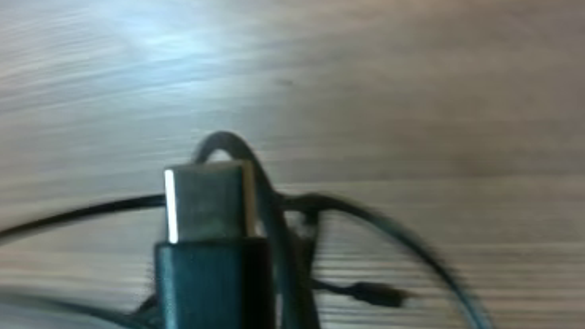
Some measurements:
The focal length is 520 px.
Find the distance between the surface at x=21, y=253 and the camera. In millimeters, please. 387 mm.
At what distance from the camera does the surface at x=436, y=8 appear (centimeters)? The camera is 25.2 cm from the surface at x=436, y=8.
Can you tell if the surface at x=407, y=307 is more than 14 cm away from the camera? Yep.
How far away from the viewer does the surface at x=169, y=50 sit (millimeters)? Roughly 307 mm from the viewpoint.
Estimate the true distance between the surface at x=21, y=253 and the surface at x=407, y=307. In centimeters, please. Roughly 29.0 cm.
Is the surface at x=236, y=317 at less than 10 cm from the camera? Yep.
